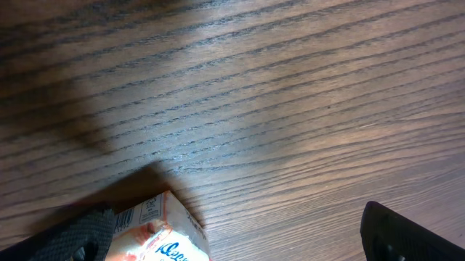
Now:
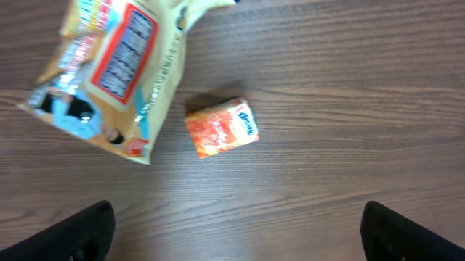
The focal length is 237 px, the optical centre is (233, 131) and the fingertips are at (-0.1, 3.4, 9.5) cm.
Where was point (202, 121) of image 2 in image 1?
out of view
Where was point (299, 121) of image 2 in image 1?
[285, 195]
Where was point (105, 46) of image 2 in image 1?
out of view
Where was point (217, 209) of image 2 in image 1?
out of view
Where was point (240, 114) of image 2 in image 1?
[159, 249]
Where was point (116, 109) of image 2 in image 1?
out of view
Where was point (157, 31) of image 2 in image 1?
out of view
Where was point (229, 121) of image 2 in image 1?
out of view
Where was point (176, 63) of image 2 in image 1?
out of view
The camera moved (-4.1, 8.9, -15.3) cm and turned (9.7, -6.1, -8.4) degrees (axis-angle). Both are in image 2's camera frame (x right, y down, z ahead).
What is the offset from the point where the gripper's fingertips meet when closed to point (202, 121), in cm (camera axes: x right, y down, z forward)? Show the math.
In image 1: out of view, so can't triangulate
Depth ~ 25.9 cm
Right of the camera = (x - centre x) * depth / focal length = (202 - 233) * 25.9 / 237 = -3.4 cm
Down from the camera = (y - centre y) * depth / focal length = (121 - 131) * 25.9 / 237 = -1.1 cm
From the fingertips = (right, down, depth) - fingertips = (-3.4, -1.1, 25.9) - (-0.1, 3.4, 9.5) = (-3.3, -4.5, 16.4) cm
Between the fingers? no
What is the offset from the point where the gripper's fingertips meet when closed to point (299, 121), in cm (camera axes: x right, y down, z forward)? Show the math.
In image 1: (285, 195)
Lens distortion: small
With the camera's turn undone = (285, 195) rotated by (-9.7, 6.1, 8.4) degrees = (303, 253)
Disparity in y = 253 - 121 = 132 px
Pixels from centre = 253 - 131 = 122 px
Depth = (focal length * move down - pixels from centre * move ahead) / disparity = (237 * 8.9 - 122 * (-15.3)) / 132 = (2109.3 - (-1866.6)) / 132 = 3975.9 / 132 = 30.1 cm
Right of the camera = (x - centre x) * depth / focal length = (299 - 233) * 30.1 / 237 = 8.4 cm
Down from the camera = (y - centre y) * depth / focal length = (121 - 131) * 30.1 / 237 = -1.3 cm
From the fingertips = (right, down, depth) - fingertips = (8.4, -1.3, 30.1) - (-0.1, 3.4, 9.5) = (8.5, -4.7, 20.6) cm
Between the fingers? no
